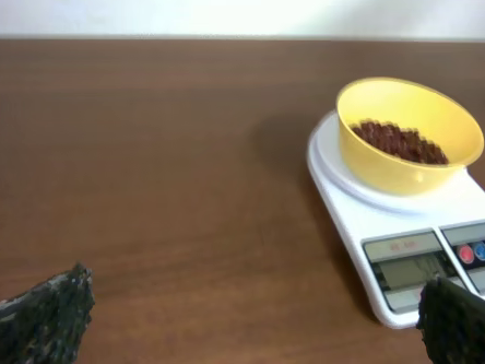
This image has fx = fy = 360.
Measured along the approach axis, the fingertips are short of the pale yellow bowl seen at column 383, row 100 by 0.281 metres.
Horizontally, the pale yellow bowl is offset from the gripper to the right.
The white scale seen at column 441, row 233 sits 0.248 metres from the gripper's fingertips.
